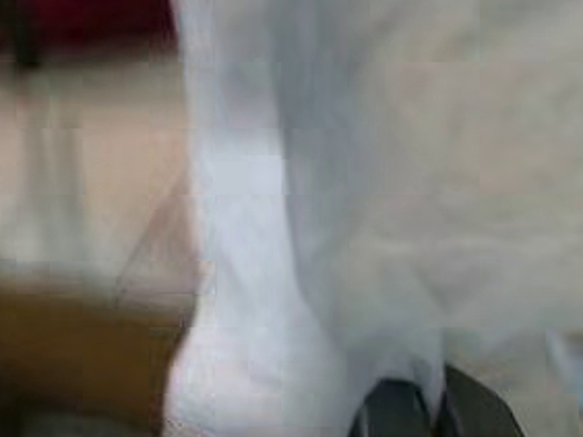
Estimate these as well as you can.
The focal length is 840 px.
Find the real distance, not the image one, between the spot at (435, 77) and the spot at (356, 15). The distance separating the spot at (435, 77) and the spot at (356, 15) is roughly 1.4 cm.
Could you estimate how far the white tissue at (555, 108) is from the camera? The white tissue at (555, 108) is at a depth of 12.5 cm.
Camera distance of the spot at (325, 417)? Relative to the camera, the spot at (325, 417) sits at a depth of 11.0 cm.
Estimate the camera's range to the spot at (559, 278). The distance from the camera to the spot at (559, 278) comes out to 11.2 cm.
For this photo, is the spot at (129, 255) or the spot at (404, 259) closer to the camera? Out of the spot at (129, 255) and the spot at (404, 259), closest to the camera is the spot at (404, 259).
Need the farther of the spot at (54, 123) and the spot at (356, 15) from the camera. Between the spot at (54, 123) and the spot at (356, 15), the one lying at greater depth is the spot at (54, 123).
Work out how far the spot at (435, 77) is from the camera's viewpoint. The depth at the spot at (435, 77) is 12.1 cm.
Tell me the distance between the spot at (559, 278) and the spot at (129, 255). The spot at (129, 255) lies at a distance from the spot at (559, 278) of about 75.0 cm.
